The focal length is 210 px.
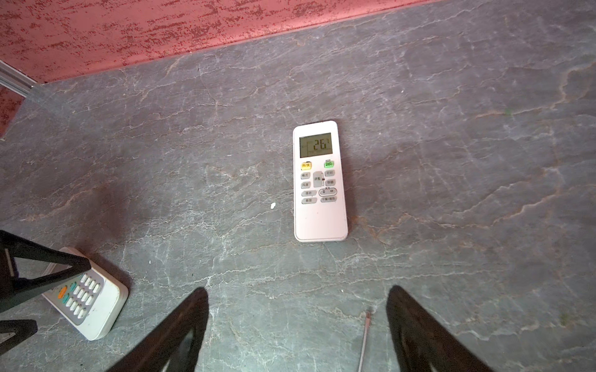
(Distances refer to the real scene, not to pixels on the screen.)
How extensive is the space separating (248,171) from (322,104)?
0.13 meters

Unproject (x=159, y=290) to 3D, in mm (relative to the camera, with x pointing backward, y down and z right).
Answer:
(-247, 121, -159)

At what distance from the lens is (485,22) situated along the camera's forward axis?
26.5cm

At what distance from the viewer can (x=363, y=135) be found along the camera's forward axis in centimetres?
25.2

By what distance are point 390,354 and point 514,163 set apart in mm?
204

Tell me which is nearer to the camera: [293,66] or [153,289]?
[153,289]

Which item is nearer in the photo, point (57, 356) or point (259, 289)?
point (259, 289)

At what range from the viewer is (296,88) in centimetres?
30.4

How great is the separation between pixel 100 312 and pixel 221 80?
334 millimetres

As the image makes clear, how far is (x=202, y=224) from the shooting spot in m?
0.26

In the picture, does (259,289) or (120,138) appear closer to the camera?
(259,289)

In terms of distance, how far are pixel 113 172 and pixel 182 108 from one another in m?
0.15

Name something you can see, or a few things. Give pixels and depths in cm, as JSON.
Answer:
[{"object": "slim remote", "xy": [319, 183], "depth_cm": 22.6}]

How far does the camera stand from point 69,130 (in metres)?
0.41

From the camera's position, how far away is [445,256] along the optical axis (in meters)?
0.19

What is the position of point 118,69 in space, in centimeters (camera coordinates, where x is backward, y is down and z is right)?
(-44.1, -22.0, -37.2)

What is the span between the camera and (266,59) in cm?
34.1

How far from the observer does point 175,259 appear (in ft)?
0.84
